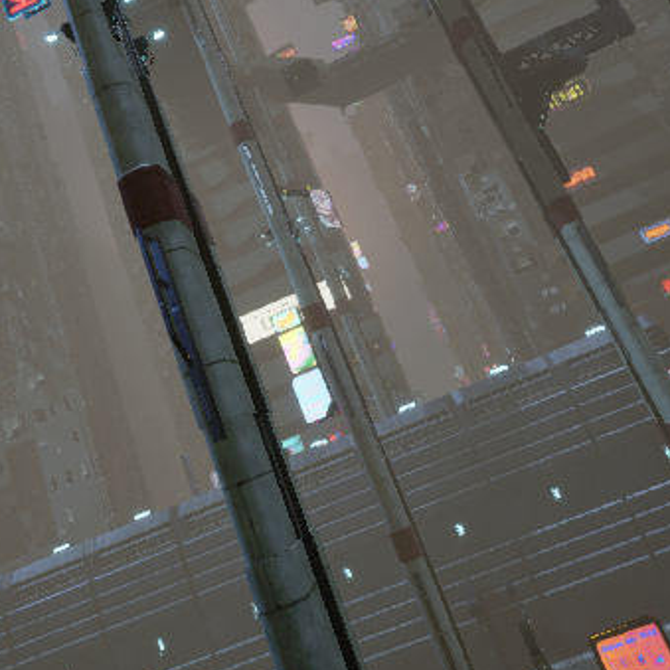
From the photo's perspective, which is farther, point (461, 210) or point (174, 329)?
point (461, 210)

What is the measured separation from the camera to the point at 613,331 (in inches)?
995

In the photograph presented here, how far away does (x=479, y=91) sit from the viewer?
26.7m

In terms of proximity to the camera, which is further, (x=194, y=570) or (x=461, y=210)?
(x=461, y=210)

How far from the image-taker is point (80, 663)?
39148mm

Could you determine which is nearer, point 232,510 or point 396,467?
point 232,510

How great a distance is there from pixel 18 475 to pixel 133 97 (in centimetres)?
5523

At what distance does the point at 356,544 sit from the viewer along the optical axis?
37.1 m

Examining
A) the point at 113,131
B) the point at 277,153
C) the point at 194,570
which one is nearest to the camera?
the point at 113,131

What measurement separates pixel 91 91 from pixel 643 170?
45.1 meters

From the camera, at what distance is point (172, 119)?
54434mm

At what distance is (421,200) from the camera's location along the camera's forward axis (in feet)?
238

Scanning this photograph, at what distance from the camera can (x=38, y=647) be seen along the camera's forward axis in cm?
3941

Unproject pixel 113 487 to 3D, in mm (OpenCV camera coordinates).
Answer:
(-19904, 13131, 57679)

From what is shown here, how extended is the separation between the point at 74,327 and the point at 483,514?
44.6 m

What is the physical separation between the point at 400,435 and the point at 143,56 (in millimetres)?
28762

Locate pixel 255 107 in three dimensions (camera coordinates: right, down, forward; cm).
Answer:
(-577, -1661, 4371)

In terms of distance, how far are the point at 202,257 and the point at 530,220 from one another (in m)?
43.3

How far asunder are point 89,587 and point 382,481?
24.0 metres

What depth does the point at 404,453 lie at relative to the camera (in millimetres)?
37620

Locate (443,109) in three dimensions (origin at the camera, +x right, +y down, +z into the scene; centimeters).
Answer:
(882, -1865, 5024)

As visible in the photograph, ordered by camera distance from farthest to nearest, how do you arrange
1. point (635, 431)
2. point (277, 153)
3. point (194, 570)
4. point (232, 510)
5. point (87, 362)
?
point (87, 362), point (277, 153), point (194, 570), point (635, 431), point (232, 510)

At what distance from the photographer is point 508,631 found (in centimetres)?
3579
